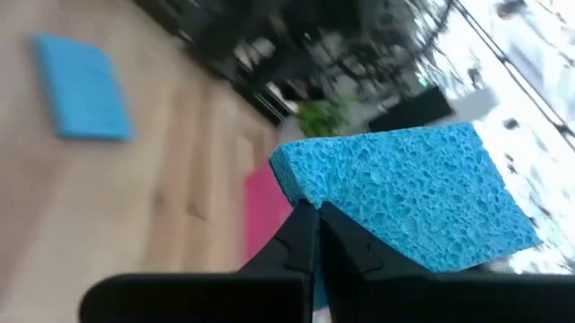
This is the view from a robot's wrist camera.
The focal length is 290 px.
- Does a 0.13 m opening suffice to grasp the blue sponge at pixel x=84, y=93 across its width?
1. Yes 2. No
- 1. Yes
- So how far away from us is the blue sponge at pixel x=84, y=93 in this picture?
1. 0.44 m 2. 0.28 m
- 2. 0.28 m
- How far away does the light-blue sponge at pixel x=411, y=180 sit from the point where this was shot?
1. 0.03 m 2. 0.08 m 3. 0.05 m 4. 0.12 m
- 4. 0.12 m
